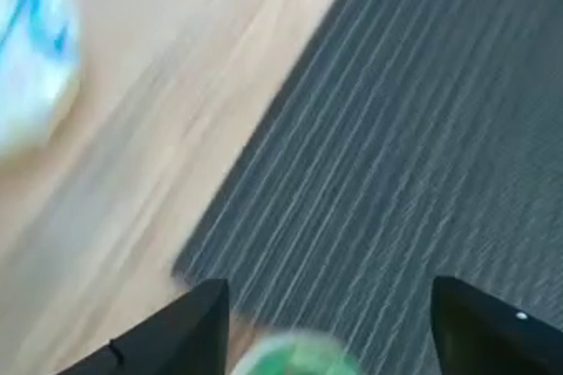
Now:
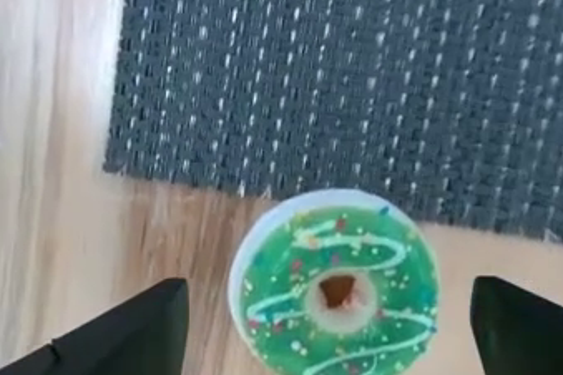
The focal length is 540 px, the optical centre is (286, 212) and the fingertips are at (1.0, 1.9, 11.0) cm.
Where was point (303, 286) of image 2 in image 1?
out of view
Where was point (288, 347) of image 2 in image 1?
out of view
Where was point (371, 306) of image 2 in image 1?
out of view
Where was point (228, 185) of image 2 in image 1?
[247, 311]
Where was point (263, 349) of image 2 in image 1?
out of view
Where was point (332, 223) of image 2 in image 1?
[320, 351]
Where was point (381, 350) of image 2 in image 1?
out of view
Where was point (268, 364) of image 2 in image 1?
out of view
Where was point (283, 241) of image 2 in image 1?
[284, 353]
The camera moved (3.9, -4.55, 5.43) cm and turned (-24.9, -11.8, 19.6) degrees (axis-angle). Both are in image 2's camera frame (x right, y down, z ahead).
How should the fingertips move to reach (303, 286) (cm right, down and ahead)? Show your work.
Match in image 1: out of view, so can't triangulate
Depth ≈ 12.1 cm
Right of the camera = (x − centre x) × depth / focal length = (303 − 286) × 12.1 / 540 = 0.4 cm
Down from the camera = (y − centre y) × depth / focal length = (286 − 212) × 12.1 / 540 = 1.7 cm
From the fingertips = (right, down, depth) − fingertips = (0.4, 1.7, 12.1) − (1.0, 1.9, 11.0) = (-0.6, -0.2, 1.1) cm
If I closed now, would that point be between the fingertips? maybe
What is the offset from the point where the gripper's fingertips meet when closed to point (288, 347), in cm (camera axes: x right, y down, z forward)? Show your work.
Match in image 1: out of view, so can't triangulate
Depth ≈ 12.3 cm
Right of the camera = (x − centre x) × depth / focal length = (288 − 286) × 12.3 / 540 = 0.0 cm
Down from the camera = (y − centre y) × depth / focal length = (347 − 212) × 12.3 / 540 = 3.1 cm
From the fingertips = (right, down, depth) − fingertips = (0.0, 3.1, 12.3) − (1.0, 1.9, 11.0) = (-1.0, 1.2, 1.3) cm
If I closed now, would that point be between the fingertips? maybe
